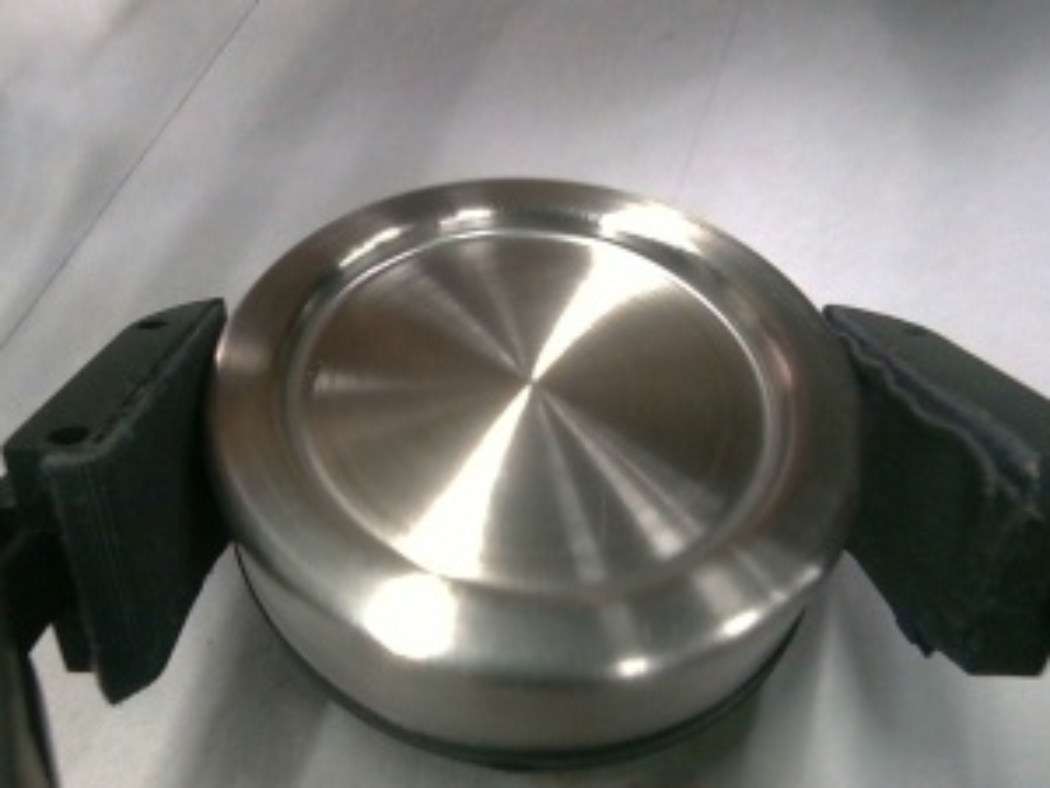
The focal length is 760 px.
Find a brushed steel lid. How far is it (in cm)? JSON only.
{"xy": [491, 597], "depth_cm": 7.1}
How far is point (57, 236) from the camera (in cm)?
12.5
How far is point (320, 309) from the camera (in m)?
0.091
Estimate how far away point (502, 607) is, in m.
0.070
